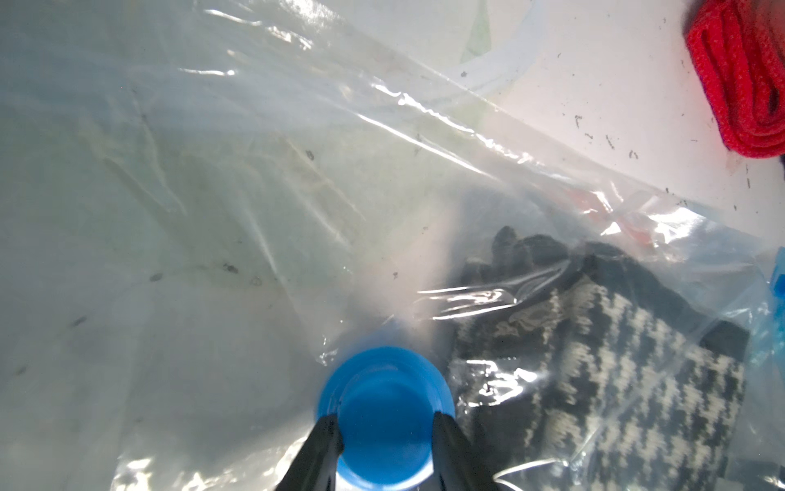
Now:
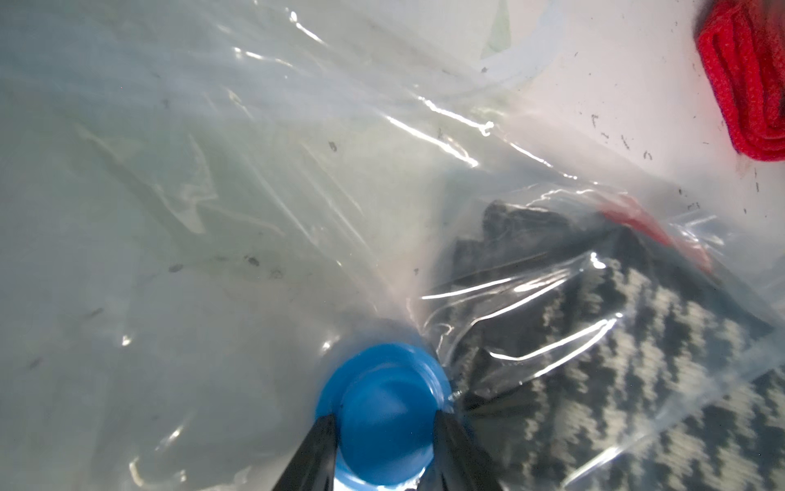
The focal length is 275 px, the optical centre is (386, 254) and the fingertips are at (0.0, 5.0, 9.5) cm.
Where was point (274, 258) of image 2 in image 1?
[252, 266]
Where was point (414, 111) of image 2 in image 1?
[393, 117]
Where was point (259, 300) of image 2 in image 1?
[242, 307]
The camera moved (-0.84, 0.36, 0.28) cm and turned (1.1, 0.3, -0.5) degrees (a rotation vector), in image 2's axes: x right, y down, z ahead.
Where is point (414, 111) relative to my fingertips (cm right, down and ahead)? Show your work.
In image 1: (393, 117)
Lens distortion: small
With the camera's turn undone = (393, 117) rotated by (-1.1, -0.3, 0.5) degrees = (393, 124)
Parallax in x = 393 - 414 = -21 px
Pixels from centre = 393 - 386 = 7 px
Depth = (focal length * move right - pixels from centre * move ahead) / parallax = (275 * (-0.84) - 7 * 0.28) / (-21) = (-231 - 1.96) / (-21) = -232.96 / (-21) = 11.1 cm
Right of the camera: about 1.1 cm
Down from the camera: about -5.4 cm
Offset = (right, down, depth) - fingertips = (1.1, -5.4, 11.1) - (0.0, 5.0, 9.5) = (1.1, -10.4, 1.6) cm
Between the fingers? no
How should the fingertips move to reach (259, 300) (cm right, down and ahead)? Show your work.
In image 1: (242, 307)
Lens distortion: small
With the camera's turn undone = (242, 307) rotated by (-1.1, -0.3, 0.5) degrees = (239, 311)
Parallax in x = 239 - 259 = -20 px
Pixels from centre = 239 - 386 = -147 px
Depth = (focal length * move right - pixels from centre * move ahead) / parallax = (275 * (-0.84) - (-147) * 0.28) / (-20) = (-231 - (-41.16)) / (-20) = -189.84 / (-20) = 9.5 cm
Right of the camera = (x - centre x) * depth / focal length = (259 - 386) * 9.5 / 275 = -4.4 cm
Down from the camera = (y - centre y) * depth / focal length = (300 - 254) * 9.5 / 275 = 1.6 cm
Offset = (right, down, depth) - fingertips = (-4.4, 1.6, 9.5) - (0.0, 5.0, 9.5) = (-4.4, -3.4, 0.0) cm
Between the fingers? no
